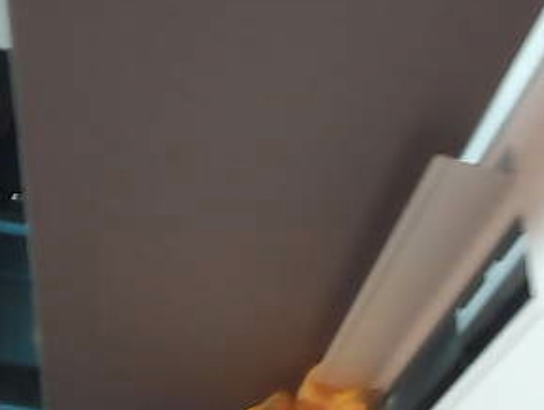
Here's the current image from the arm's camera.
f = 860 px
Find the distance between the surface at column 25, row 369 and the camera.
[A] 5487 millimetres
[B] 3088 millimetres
[A]
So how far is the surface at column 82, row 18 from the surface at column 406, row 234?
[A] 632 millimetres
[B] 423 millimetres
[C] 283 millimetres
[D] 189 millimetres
[C]
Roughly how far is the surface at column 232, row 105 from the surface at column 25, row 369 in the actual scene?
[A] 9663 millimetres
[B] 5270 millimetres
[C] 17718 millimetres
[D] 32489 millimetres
[B]
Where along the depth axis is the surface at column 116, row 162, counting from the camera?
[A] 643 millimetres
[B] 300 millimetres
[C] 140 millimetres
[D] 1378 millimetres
[A]
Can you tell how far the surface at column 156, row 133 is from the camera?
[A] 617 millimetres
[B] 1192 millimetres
[A]
